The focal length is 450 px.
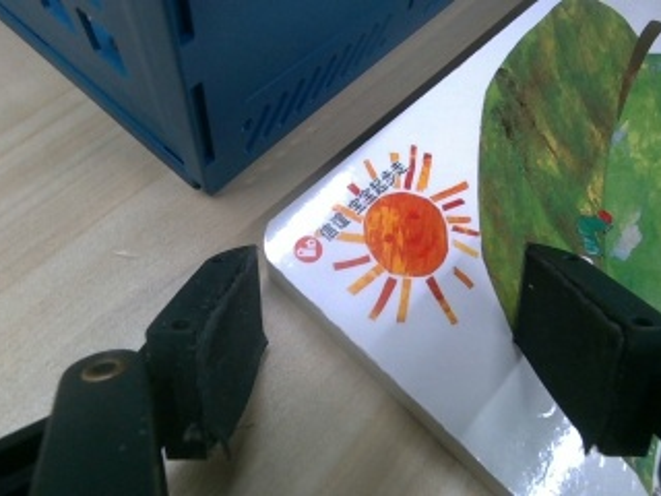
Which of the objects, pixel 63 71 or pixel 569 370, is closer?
pixel 569 370

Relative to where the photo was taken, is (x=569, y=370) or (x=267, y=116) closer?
(x=569, y=370)

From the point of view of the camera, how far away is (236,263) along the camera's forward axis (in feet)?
0.285

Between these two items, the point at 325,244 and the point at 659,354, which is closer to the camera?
the point at 659,354

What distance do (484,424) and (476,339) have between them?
0.019 metres

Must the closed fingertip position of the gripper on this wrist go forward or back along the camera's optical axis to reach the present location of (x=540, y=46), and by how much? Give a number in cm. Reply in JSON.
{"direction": "forward", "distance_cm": 3.0}

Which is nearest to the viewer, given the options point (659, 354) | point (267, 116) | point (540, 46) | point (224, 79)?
point (659, 354)

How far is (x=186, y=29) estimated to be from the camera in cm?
7.6

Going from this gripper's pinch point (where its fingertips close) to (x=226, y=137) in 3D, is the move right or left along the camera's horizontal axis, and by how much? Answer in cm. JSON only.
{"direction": "left", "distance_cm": 3.9}

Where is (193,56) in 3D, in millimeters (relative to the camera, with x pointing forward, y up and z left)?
(80, 34, 24)

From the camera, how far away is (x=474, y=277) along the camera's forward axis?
0.358 ft

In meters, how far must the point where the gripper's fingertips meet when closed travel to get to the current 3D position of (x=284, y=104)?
0.053

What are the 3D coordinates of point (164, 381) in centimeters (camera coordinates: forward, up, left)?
(6.5, -1.9, 2.4)

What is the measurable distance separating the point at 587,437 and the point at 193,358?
61 mm

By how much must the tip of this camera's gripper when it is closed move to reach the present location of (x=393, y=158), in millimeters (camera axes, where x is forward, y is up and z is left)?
(6, 32, -3)

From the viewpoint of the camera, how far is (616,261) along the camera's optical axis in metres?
0.115

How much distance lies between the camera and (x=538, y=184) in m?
0.122

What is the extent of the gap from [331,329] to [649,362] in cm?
6.3

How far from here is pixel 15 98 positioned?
0.420 ft

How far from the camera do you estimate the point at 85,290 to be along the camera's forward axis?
0.110m

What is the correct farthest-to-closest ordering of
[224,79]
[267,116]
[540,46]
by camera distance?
1. [540,46]
2. [267,116]
3. [224,79]

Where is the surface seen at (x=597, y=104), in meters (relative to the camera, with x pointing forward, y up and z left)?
(0.136, 0.045, -0.084)

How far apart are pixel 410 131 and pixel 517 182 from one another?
0.107 feet

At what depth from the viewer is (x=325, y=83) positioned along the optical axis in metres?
0.132

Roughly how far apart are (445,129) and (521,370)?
67 millimetres

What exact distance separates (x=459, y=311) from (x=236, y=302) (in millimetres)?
54

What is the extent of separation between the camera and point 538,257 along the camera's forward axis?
8.5cm
